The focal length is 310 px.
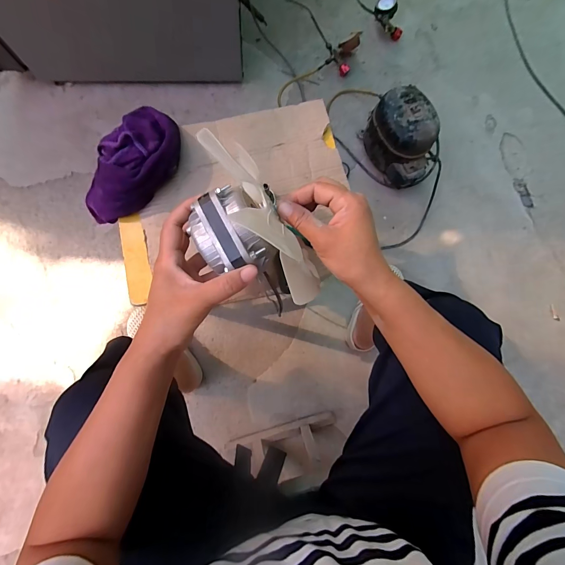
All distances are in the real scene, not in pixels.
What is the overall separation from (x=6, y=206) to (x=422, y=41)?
135.8cm

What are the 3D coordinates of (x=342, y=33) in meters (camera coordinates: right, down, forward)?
(0.193, -0.807, 0.983)

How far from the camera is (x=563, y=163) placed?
92.6 cm

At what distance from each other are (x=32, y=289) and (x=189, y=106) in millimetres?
680

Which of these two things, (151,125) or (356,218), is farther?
(151,125)

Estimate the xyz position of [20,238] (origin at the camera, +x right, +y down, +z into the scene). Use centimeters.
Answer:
(-72.5, -12.2, 83.3)

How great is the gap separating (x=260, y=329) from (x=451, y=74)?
3.243 ft

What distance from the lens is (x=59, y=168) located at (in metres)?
0.876

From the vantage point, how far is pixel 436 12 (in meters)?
0.988

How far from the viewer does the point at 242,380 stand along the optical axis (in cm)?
83.3

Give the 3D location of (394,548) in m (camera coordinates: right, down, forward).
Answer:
(0.089, 0.210, 0.252)

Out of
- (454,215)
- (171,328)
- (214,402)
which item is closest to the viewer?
(171,328)

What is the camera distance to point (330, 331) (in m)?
0.868

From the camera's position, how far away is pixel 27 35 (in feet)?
2.440

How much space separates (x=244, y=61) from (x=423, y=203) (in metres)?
0.696

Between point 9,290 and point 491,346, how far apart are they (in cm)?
108.7

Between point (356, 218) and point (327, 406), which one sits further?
point (327, 406)

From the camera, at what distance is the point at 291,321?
33.92 inches

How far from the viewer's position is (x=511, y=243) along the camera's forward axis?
0.911 metres

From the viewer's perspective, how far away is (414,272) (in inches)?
35.44

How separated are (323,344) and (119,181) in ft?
2.145

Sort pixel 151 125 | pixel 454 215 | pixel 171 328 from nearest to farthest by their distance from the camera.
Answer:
1. pixel 171 328
2. pixel 151 125
3. pixel 454 215

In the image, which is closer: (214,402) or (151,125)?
(151,125)
